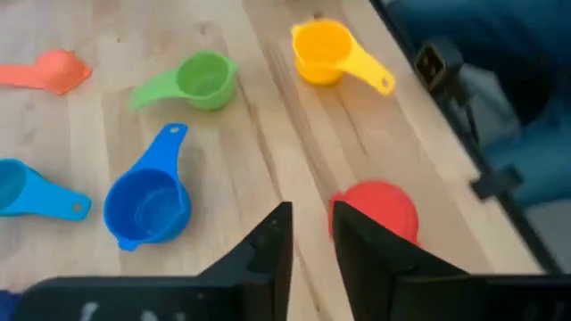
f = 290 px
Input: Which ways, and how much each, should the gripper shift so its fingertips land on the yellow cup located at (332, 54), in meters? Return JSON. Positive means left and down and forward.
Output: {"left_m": -0.048, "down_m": -0.060, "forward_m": 0.315}
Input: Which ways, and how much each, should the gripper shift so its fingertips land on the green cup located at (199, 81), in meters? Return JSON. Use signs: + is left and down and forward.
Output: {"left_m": 0.127, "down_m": -0.027, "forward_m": 0.294}
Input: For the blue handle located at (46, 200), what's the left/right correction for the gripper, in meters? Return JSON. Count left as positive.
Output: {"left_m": 0.276}
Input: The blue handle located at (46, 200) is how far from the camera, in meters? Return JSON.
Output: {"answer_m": 0.315}
